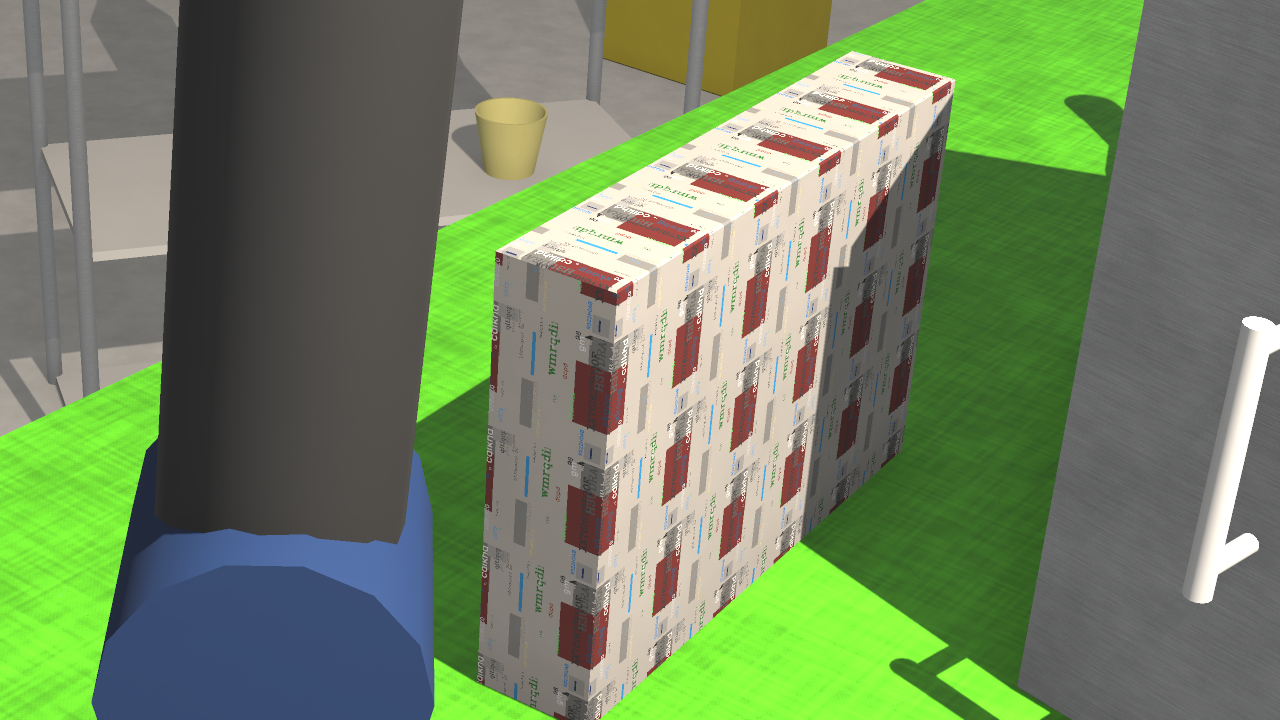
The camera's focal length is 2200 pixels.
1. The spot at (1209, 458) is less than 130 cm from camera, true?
yep
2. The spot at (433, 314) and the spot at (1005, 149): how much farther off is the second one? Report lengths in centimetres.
26.1 cm
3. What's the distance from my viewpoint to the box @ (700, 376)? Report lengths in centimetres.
85.2 cm
